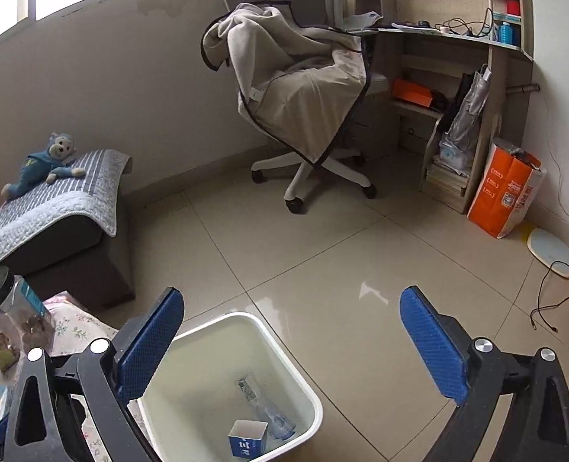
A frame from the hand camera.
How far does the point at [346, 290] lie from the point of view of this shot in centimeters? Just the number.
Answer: 73.7
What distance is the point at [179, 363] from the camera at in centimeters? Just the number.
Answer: 37.4
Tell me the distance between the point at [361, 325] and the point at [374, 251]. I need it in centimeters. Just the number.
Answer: 28.3
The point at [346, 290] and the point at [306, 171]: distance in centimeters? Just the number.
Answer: 55.5
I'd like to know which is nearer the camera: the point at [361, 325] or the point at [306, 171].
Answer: point at [361, 325]
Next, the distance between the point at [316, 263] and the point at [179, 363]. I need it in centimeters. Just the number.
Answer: 54.3
